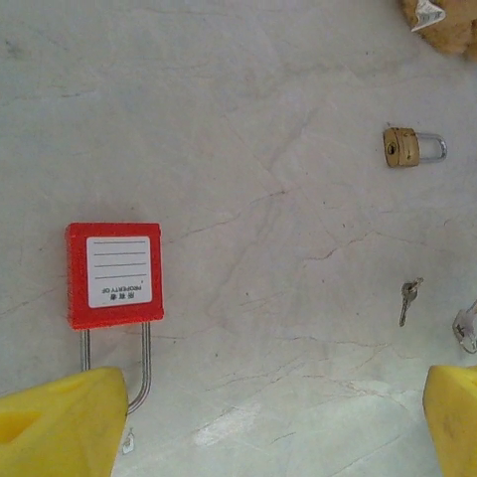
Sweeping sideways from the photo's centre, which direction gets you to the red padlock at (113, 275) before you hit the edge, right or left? left
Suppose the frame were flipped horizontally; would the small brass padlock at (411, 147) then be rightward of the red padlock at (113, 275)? no
